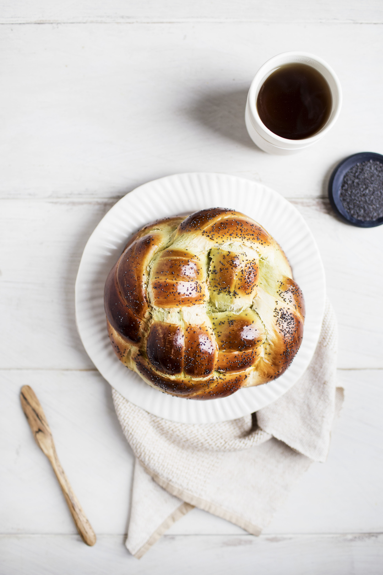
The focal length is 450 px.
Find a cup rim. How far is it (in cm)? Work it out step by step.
Location: (261, 79)
Edges: (279, 53), (304, 146)
Size in pixels = √((304 - 279)² + (146 - 53)²) = 96 px
Actual size ≈ 8.5 cm
Depth = focal length × actual size / size in pixels = 450 × 8.5 / 96 = 39.8 cm
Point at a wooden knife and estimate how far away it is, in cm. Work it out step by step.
Location: (52, 456)
Edges: (22, 386), (91, 544)
Size in pixels = √((91 - 22)² + (544 - 386)²) = 172 px
Actual size ≈ 18.2 cm
Depth = focal length × actual size / size in pixels = 450 × 18.2 / 172 = 47.6 cm
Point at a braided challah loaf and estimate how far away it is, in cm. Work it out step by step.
Location: (204, 304)
Edges: (106, 288), (302, 321)
Size in pixels = √((302 - 106)² + (321 - 288)²) = 199 px
Actual size ≈ 15.7 cm
Depth = focal length × actual size / size in pixels = 450 × 15.7 / 199 = 35.5 cm
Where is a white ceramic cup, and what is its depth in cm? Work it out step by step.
Location: (267, 134)
Edges: (260, 148), (319, 58)
Size in pixels = √((319 - 260)² + (148 - 58)²) = 108 px
Actual size ≈ 9.6 cm
Depth = focal length × actual size / size in pixels = 450 × 9.6 / 108 = 40.0 cm
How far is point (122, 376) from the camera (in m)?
0.437
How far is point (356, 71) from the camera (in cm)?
46.3
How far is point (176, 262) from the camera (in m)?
0.340
